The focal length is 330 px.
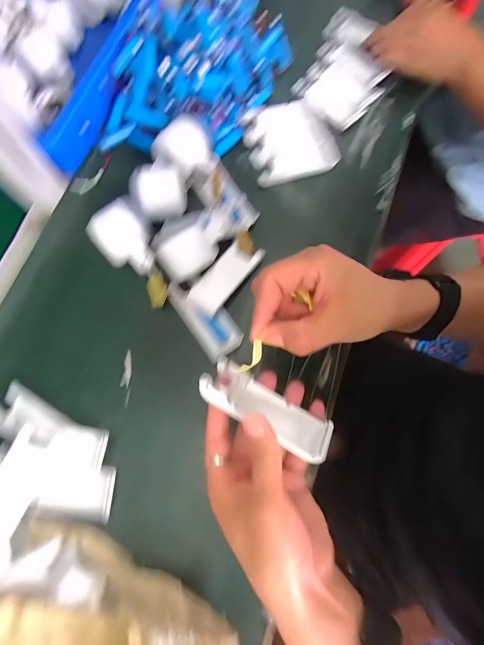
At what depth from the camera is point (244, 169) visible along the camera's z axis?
1.453 feet

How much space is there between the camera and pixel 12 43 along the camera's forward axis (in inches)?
17.46

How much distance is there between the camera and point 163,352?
42.3 centimetres

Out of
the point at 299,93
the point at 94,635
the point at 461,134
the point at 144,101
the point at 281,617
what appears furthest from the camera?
the point at 461,134

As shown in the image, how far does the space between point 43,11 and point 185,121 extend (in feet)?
0.91

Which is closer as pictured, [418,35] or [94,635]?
[94,635]

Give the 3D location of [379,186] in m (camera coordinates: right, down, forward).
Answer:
(0.182, -0.180, 0.434)

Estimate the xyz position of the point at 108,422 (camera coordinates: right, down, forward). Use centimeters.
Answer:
(-15.1, 11.3, 36.9)

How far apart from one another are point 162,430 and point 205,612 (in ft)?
0.56

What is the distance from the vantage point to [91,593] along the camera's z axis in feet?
0.99

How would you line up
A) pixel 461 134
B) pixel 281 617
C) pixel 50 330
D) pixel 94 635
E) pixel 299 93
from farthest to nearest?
pixel 461 134 → pixel 299 93 → pixel 50 330 → pixel 94 635 → pixel 281 617

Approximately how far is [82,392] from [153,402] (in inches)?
3.16

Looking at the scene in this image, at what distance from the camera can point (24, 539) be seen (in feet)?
1.03

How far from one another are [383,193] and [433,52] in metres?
0.19

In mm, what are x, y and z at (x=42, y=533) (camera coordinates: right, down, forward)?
(-194, 206, 320)

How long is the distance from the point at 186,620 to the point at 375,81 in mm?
688

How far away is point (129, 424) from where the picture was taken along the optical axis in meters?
0.37

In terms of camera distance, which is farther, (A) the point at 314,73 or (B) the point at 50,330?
(A) the point at 314,73

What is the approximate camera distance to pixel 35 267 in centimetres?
40.1

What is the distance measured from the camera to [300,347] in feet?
0.76

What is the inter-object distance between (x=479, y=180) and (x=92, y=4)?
70.3 centimetres

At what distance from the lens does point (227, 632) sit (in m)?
0.29

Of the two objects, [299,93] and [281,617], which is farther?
[299,93]
